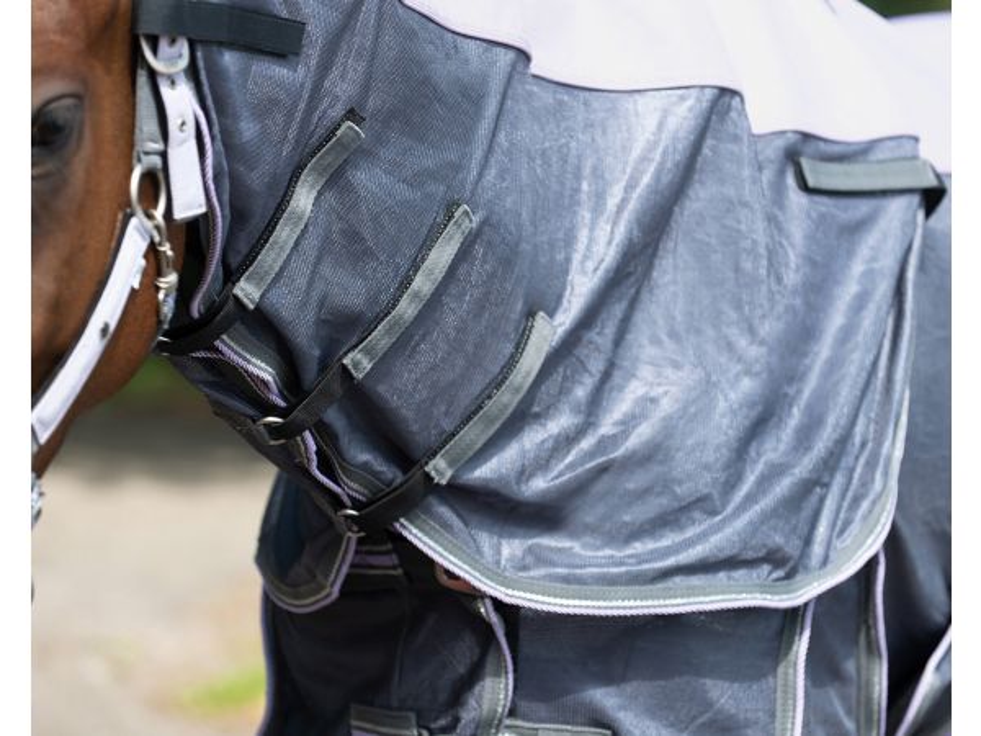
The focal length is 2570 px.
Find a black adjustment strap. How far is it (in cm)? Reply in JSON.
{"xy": [380, 327], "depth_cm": 206.3}
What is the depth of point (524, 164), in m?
2.152
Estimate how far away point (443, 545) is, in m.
2.139
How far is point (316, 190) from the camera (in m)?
1.994
